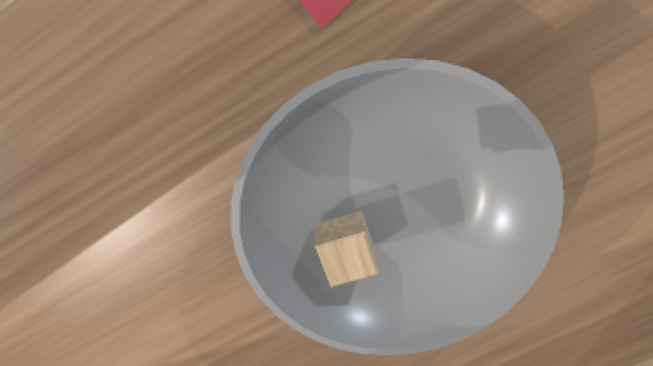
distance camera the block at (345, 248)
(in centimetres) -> 19.5 cm
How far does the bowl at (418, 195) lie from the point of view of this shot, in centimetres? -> 21.0 cm
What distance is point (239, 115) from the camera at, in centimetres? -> 20.2 cm
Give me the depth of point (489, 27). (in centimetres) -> 19.0 cm
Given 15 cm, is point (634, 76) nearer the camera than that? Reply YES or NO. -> NO
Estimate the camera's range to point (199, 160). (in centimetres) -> 20.8 cm
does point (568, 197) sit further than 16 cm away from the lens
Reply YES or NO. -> YES
